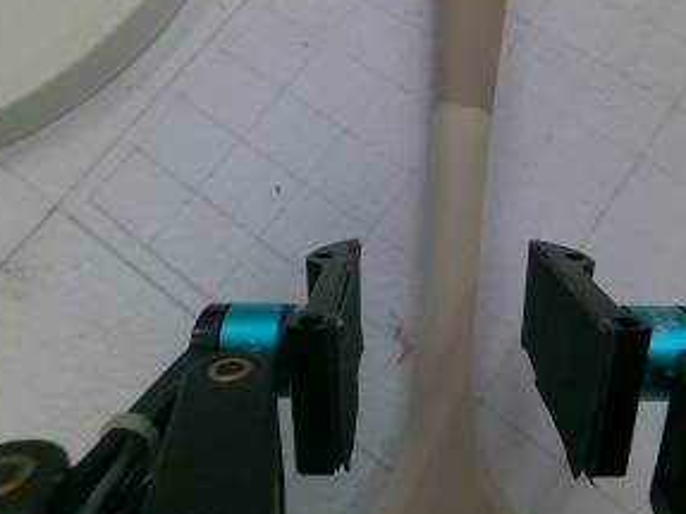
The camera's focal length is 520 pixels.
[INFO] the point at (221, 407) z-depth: 6.5 cm
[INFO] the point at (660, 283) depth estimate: 12.4 cm
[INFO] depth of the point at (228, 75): 16.0 cm
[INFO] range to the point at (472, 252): 13.4 cm
